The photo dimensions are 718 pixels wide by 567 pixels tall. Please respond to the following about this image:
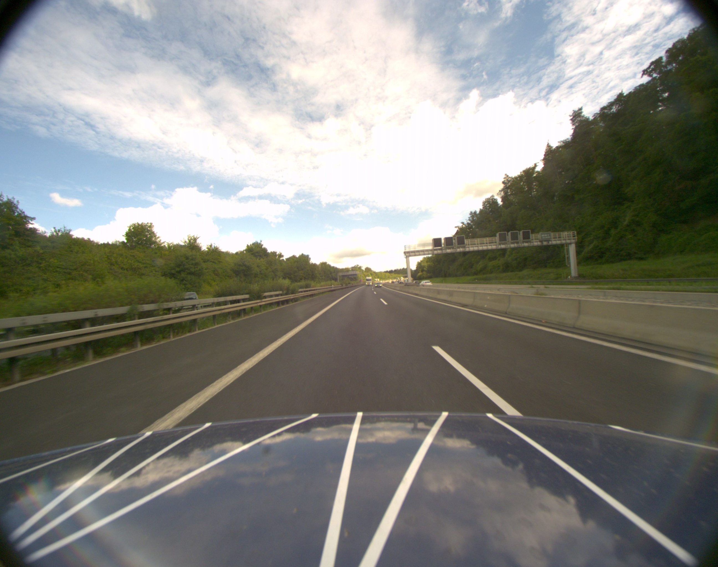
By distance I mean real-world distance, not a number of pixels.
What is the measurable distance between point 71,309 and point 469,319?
12.4 metres

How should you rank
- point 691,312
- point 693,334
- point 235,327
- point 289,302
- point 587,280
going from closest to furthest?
point 693,334, point 691,312, point 235,327, point 289,302, point 587,280

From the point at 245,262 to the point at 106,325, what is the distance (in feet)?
172

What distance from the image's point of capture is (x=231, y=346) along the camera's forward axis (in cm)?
721

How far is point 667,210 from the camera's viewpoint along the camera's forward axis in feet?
131

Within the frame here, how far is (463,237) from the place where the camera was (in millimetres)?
41096

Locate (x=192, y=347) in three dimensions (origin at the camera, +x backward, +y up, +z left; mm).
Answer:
(-7237, -1745, 4806)

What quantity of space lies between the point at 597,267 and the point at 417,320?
5022 cm

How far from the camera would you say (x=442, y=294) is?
20.2 m

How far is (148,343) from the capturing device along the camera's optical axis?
27.7ft

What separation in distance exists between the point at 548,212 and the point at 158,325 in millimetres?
88153

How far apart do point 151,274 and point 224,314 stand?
34.5m

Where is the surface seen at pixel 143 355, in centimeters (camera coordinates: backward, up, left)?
(-645, -177, 555)

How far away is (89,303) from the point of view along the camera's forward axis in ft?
21.1

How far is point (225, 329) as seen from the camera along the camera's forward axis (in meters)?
10.1

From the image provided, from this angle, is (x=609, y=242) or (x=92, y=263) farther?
(x=609, y=242)

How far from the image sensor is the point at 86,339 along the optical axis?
5.86 meters

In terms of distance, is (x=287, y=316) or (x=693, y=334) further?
(x=287, y=316)

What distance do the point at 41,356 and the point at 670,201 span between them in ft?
223

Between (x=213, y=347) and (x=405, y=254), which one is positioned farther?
(x=405, y=254)

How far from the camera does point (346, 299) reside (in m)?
25.1

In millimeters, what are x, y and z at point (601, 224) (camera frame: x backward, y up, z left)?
(-49266, 12128, -47073)

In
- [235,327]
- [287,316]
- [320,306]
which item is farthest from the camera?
[320,306]
